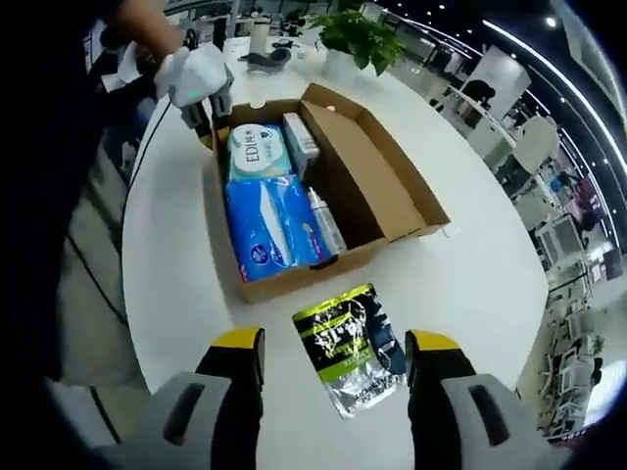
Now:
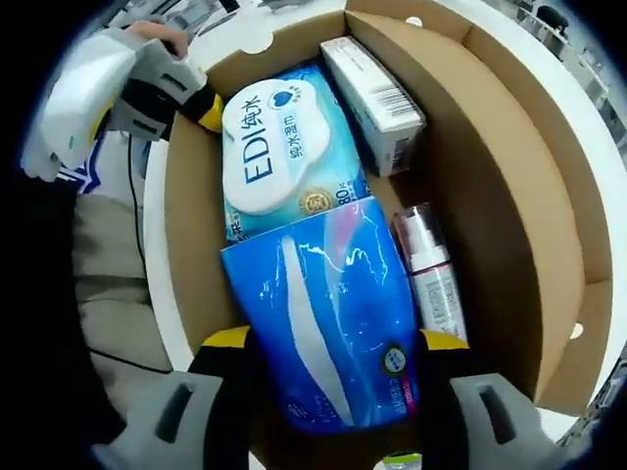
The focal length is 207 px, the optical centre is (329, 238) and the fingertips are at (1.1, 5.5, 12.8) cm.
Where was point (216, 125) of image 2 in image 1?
[225, 137]
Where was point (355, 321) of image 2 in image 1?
[291, 212]
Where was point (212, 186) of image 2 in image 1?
[218, 163]
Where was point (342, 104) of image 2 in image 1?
[285, 143]
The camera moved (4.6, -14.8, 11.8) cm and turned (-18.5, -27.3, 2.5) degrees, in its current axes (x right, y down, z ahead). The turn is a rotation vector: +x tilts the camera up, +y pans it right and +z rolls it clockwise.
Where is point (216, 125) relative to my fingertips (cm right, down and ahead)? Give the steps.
Match in image 1: (225, 137)
Lens distortion: too large to triangulate
Estimated depth: about 13.8 cm
Right of the camera: about -9.8 cm
Down from the camera: about -9.7 cm
From the fingertips = (right, down, depth) - fingertips = (-9.8, -9.7, 13.8) - (1.1, 5.5, 12.8) = (-10.9, -15.2, 1.0) cm
Would the fingertips close on that exact spot? no
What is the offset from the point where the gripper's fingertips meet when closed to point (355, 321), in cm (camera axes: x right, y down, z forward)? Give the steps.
Match in image 1: (291, 212)
Lens distortion: small
Corrected for the turn = (291, 212) rotated by (18.5, 27.3, -2.5) degrees = (391, 135)
Disparity in y = 135 - 321 = -186 px
Pixels from centre = 135 - 238 = -103 px
Depth = (focal length * move down - pixels from centre * move ahead) / disparity = (207 * (-14.8) - (-103) * 11.8) / (-186) = (-3063.6 - (-1215.4)) / (-186) = -1848.2 / (-186) = 9.9 cm
Right of the camera: about 1.3 cm
Down from the camera: about 4.2 cm
From the fingertips = (right, down, depth) - fingertips = (1.3, 4.2, 9.9) - (1.1, 5.5, 12.8) = (0.2, -1.3, -2.9) cm
Would the fingertips close on that exact spot? maybe
